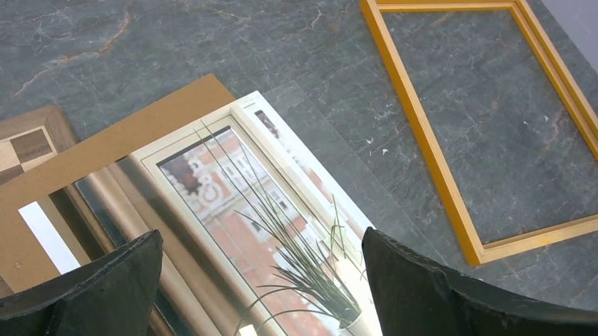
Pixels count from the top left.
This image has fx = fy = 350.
the pane at <211, 188> along-axis offset from fingertips	16.8 centimeters
side offset from the gripper to the pane at <211, 188>	left by 5.9 centimeters
